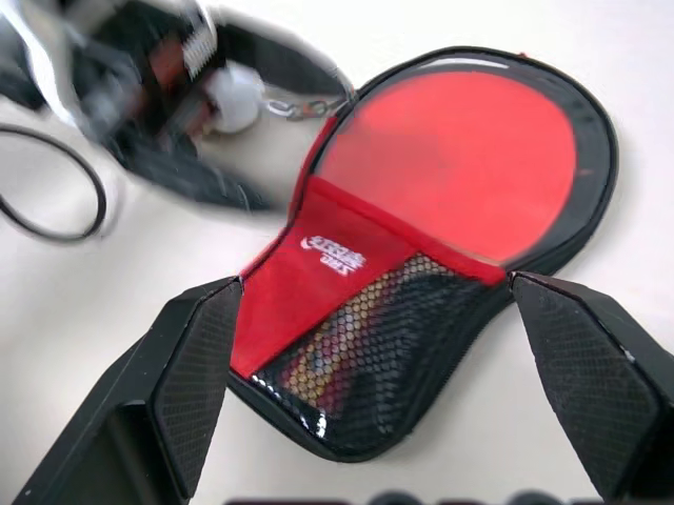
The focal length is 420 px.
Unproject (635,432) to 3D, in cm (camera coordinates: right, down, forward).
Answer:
(4.6, 2.7, 6.2)

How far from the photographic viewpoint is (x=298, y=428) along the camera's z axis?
0.19 m

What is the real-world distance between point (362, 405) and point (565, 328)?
0.423 ft

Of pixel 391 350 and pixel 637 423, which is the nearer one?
pixel 637 423

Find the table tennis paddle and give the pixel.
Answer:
(453, 158)

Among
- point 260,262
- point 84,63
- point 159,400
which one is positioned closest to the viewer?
point 159,400

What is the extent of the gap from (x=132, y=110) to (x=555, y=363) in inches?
6.50

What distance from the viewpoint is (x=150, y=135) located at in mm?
171

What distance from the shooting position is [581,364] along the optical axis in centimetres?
7.5

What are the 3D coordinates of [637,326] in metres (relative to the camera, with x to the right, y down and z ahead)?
(0.052, 0.013, 0.070)

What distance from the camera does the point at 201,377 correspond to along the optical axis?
7.5 centimetres

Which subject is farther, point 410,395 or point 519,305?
point 410,395

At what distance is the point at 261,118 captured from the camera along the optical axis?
30.7cm

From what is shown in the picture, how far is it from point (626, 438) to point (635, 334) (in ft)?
0.06

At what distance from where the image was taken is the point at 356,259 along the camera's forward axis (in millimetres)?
225

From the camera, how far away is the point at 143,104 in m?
0.17

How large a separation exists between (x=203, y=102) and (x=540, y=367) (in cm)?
18.8

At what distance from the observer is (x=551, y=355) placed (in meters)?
0.09
